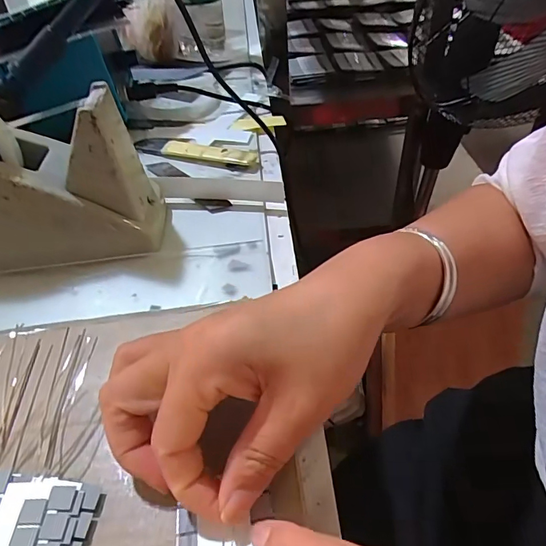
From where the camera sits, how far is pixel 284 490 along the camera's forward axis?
0.19 m

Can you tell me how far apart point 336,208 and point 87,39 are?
22.16 inches

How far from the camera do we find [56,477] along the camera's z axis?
0.621 feet

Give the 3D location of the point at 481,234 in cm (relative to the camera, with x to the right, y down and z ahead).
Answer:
(12.1, -2.2, 24.8)

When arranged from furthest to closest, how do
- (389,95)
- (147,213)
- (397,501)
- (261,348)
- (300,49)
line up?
(300,49), (389,95), (397,501), (147,213), (261,348)

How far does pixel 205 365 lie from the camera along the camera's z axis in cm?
15.9

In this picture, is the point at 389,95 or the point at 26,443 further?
the point at 389,95

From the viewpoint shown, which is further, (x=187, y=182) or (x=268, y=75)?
(x=268, y=75)

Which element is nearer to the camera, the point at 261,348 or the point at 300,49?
the point at 261,348

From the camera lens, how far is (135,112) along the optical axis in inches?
18.12

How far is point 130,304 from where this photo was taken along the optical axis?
0.895 ft

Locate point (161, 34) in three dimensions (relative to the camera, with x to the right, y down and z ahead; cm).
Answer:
(-14.1, -30.0, 53.7)

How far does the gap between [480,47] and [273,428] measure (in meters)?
0.59

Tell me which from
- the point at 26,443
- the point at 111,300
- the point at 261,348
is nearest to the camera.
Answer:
the point at 261,348

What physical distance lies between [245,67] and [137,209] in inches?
12.24

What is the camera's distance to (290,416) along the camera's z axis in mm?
162

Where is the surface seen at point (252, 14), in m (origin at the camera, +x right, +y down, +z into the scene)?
(-0.033, -0.418, 0.689)

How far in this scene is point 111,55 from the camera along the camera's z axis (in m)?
0.43

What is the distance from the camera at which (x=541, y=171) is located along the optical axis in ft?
0.82

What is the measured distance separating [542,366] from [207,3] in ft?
1.76

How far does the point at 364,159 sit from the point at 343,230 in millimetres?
385

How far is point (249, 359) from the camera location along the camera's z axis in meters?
0.16

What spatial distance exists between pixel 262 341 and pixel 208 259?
0.14 metres
